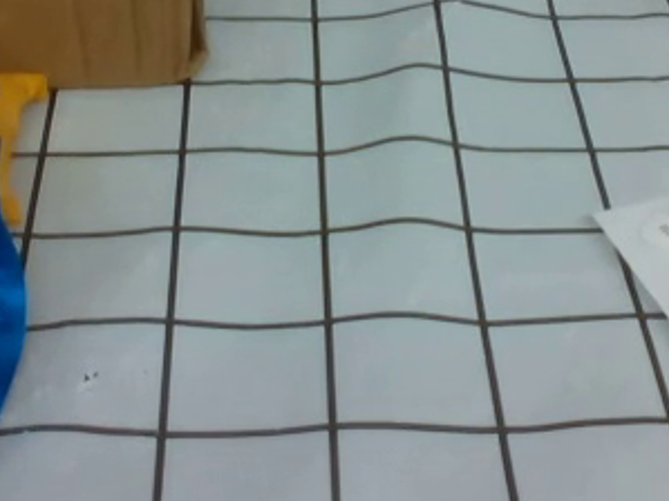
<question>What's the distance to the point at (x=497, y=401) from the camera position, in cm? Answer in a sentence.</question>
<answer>The z-distance from the camera to the point at (x=497, y=401) is 40.6 cm.</answer>
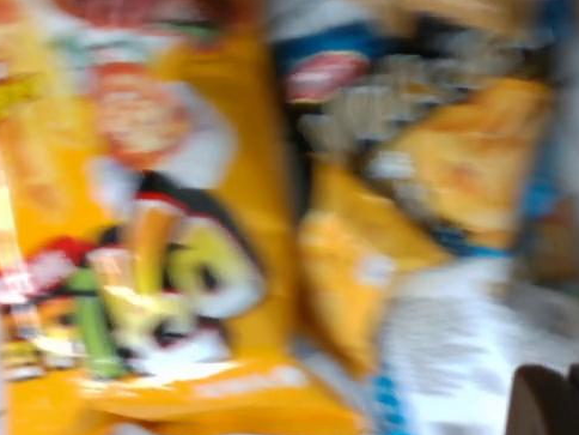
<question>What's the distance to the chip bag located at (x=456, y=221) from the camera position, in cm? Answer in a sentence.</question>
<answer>The z-distance from the camera to the chip bag located at (x=456, y=221) is 30.4 cm.</answer>
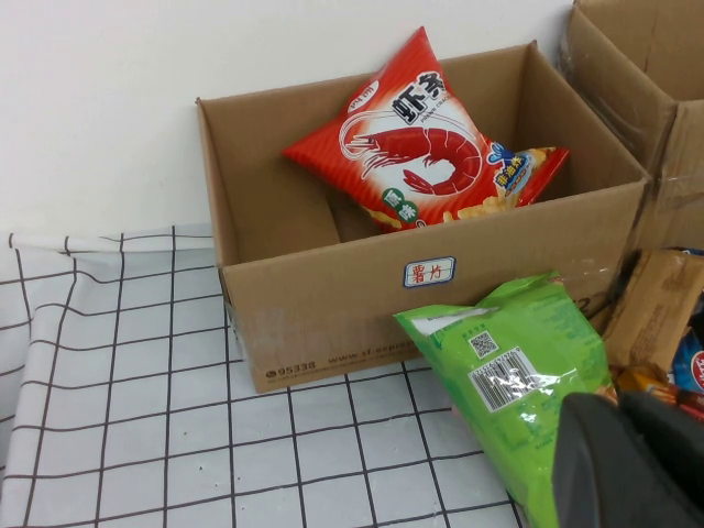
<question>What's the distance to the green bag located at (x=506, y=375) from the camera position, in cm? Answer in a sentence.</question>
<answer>The z-distance from the camera to the green bag located at (x=506, y=375) is 42.5 cm.</answer>
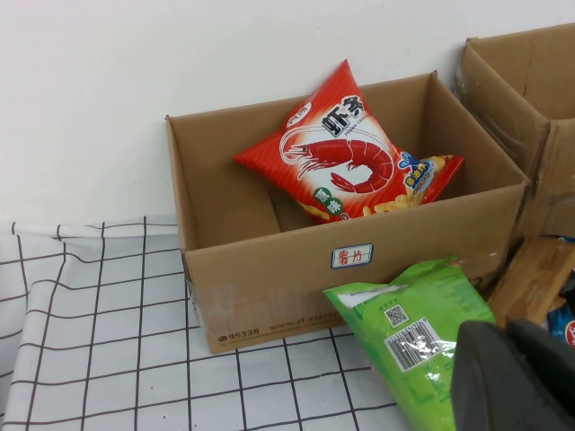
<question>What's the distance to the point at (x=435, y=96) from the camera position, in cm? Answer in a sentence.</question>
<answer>The z-distance from the camera to the point at (x=435, y=96) is 63.3 cm.</answer>
